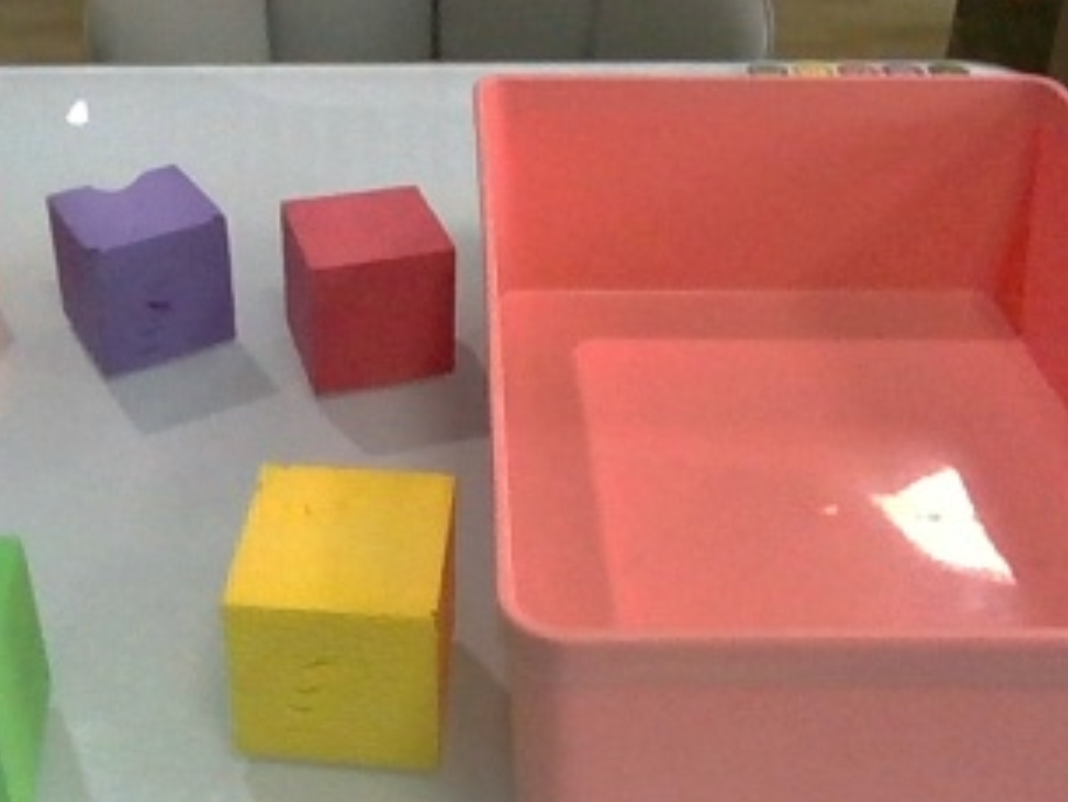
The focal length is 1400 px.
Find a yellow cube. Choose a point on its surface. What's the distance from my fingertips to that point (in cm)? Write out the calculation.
Where the fingertips would meet: at (482, 575), depth ≈ 10.0 cm
Yellow cube: at (341, 614), depth ≈ 37.5 cm
Forward = object depth - fingertip depth = 37.5 - 10.0 = 27.5 cm
Right of the fingertips ≈ -1.6 cm
Down from the fingertips ≈ 7.2 cm
Distance = sqrt(forward^2 + right^2 + down^2) = sqrt(27.5^2 + (-1.6)^2 + 7.2^2) = 28.5 cm
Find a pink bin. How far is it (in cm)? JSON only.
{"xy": [796, 688], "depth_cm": 31.2}
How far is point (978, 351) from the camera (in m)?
0.58
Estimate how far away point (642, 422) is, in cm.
54.9
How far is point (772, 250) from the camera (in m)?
0.62
